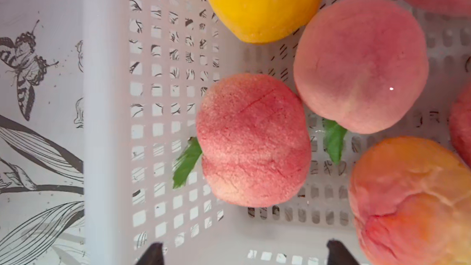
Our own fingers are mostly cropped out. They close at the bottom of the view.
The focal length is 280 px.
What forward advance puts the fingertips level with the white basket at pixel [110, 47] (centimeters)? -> Approx. 6.8 centimeters.
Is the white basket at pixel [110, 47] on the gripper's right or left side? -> Left.
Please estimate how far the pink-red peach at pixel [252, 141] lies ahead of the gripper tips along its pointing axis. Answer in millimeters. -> Around 59 millimeters to go.
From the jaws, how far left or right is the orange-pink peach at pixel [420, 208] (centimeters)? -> It comes to 7.5 centimeters to the right.
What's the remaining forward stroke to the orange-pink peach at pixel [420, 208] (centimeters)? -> Approximately 2.8 centimeters.
